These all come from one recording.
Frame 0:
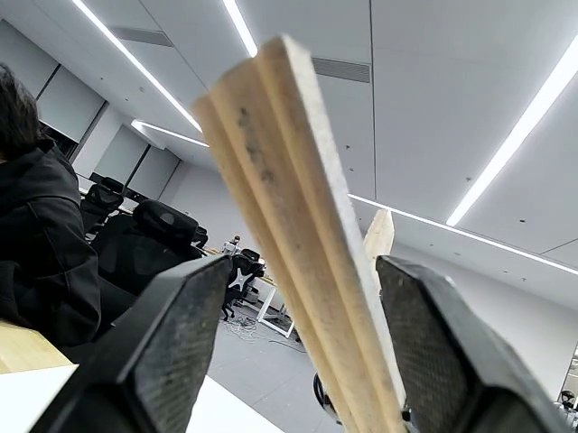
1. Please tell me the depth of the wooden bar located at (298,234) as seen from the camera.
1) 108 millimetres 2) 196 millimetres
1
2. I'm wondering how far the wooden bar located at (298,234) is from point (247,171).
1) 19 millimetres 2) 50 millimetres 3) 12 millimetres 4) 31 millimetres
4
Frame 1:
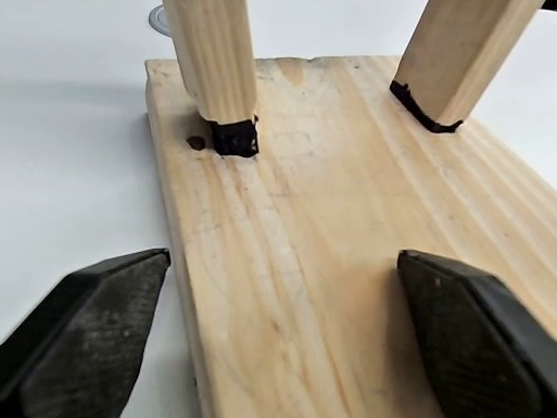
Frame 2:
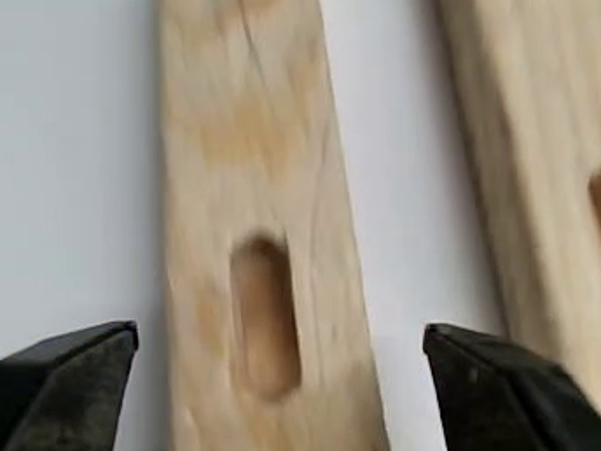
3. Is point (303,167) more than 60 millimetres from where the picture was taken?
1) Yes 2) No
1
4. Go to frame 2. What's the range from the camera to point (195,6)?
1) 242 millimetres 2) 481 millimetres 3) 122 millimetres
3
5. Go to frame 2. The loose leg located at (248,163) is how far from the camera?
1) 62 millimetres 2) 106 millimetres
2
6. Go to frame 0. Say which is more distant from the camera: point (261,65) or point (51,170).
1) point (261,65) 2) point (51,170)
2
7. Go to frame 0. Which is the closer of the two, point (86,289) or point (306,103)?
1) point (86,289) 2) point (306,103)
2
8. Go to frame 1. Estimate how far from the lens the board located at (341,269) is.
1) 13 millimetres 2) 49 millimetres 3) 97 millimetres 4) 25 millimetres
3
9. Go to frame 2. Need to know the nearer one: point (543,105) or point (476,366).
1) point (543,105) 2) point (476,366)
2
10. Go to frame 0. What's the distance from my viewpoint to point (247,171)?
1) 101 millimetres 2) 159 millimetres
1
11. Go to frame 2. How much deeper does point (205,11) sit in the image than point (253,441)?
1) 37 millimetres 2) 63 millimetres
1
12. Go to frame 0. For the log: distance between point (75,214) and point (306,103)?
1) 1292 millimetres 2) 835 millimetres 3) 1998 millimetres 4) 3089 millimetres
2
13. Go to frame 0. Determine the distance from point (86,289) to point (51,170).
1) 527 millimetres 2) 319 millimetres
2
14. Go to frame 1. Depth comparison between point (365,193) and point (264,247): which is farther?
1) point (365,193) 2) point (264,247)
1
